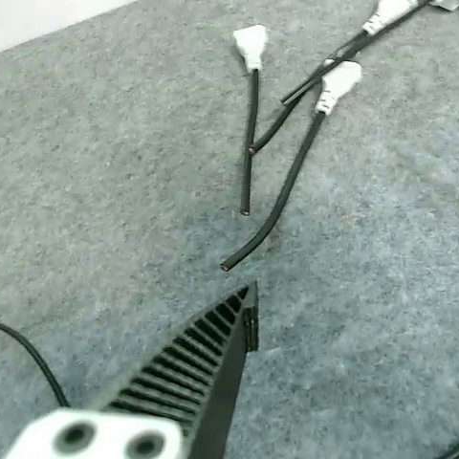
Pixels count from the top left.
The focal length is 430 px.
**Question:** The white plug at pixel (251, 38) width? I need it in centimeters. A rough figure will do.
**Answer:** About 2 cm.

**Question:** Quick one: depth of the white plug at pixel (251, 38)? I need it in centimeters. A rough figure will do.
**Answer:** About 31 cm.

